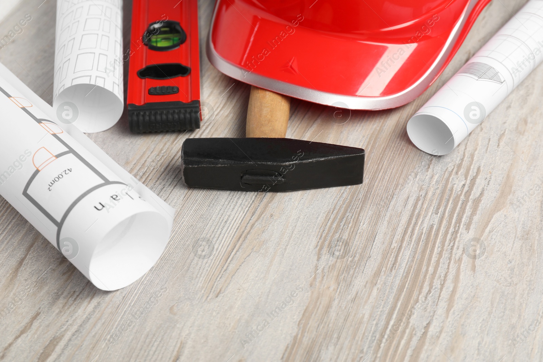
### The hammer @ <269, 155> and the wooden hammer handle @ <267, 114>: distance?
4.4 cm

### From end to end, how long is the hammer @ <269, 155>?
11.3 cm

### Planning a pinch grasp on the wooden hammer handle @ <267, 114>: how wide is it?
2.7 cm

